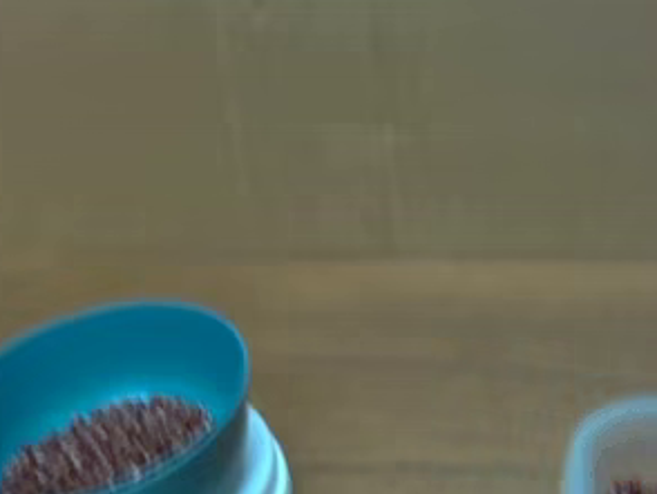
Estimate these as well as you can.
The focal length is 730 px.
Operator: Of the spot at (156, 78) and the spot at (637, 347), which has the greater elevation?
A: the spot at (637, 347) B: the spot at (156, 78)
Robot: B
